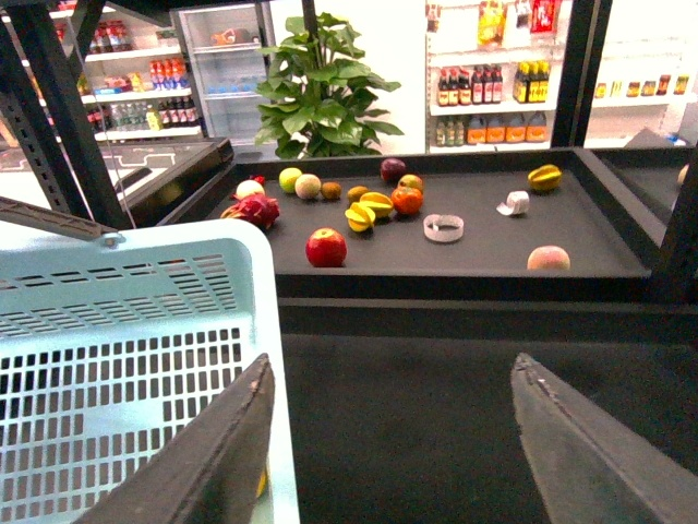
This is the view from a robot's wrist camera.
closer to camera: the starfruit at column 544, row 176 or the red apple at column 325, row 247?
The red apple

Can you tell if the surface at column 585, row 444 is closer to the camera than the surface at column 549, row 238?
Yes

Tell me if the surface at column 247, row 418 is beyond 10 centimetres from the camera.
No

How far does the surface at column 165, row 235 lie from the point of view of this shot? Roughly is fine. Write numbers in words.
Thirty-six centimetres

